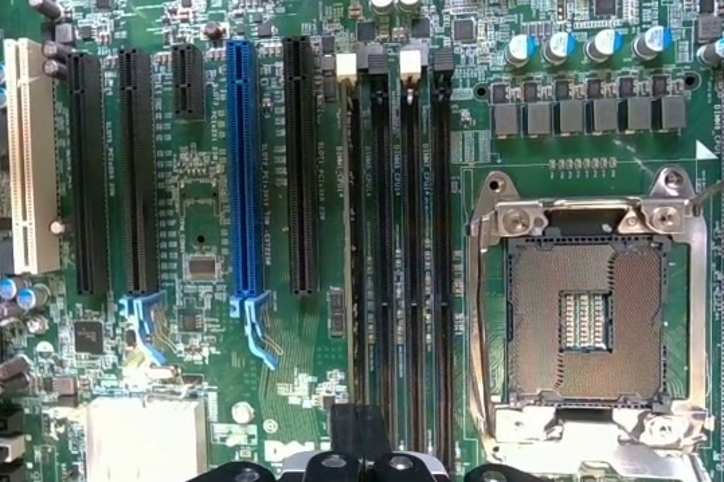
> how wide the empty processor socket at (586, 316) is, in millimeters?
Roughly 49 millimeters.
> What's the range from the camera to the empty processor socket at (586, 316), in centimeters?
About 18.0 centimeters.
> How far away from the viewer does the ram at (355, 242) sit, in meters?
I'd say 0.189 meters.
